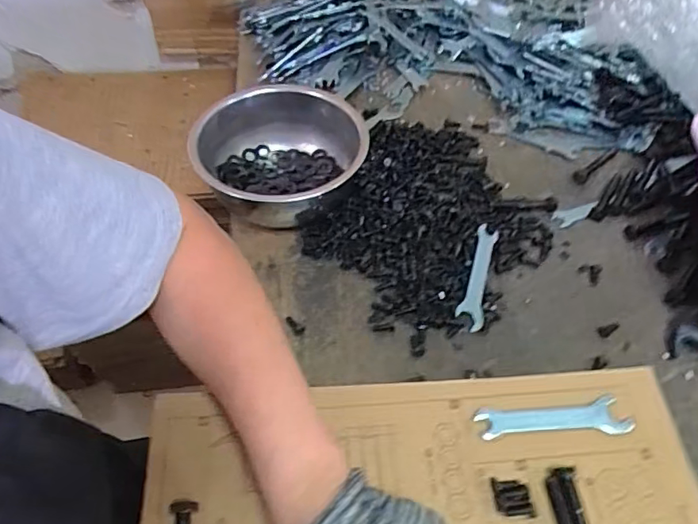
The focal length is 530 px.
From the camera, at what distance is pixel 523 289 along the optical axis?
50.0cm

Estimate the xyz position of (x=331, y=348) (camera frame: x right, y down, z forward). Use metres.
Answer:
(-0.016, 0.075, 0.462)

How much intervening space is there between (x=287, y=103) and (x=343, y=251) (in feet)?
0.598

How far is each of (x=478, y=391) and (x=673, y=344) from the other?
0.201 meters

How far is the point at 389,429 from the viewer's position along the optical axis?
0.381 m

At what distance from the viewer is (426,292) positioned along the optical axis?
1.594 ft

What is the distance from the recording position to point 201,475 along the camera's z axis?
0.355 metres

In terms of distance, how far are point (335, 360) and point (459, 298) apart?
0.419 ft

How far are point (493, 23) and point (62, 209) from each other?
0.644 metres

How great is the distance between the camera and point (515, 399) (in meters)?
0.396

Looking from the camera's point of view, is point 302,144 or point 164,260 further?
point 302,144

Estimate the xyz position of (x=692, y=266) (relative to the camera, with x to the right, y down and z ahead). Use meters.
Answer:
(0.330, 0.004, 0.507)

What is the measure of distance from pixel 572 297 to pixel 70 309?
0.420 meters

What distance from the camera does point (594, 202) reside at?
57.3 centimetres

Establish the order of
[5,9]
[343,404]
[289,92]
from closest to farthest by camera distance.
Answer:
1. [343,404]
2. [289,92]
3. [5,9]

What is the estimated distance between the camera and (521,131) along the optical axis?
640 mm

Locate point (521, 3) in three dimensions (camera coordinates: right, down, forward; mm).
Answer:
(246, -368, 752)

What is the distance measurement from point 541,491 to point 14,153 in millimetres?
375

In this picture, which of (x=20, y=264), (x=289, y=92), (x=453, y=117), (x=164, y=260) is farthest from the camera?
(x=453, y=117)

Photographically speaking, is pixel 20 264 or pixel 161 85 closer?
pixel 20 264

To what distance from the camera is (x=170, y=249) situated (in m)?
0.336

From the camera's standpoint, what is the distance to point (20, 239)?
0.829ft

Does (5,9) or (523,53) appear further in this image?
(5,9)
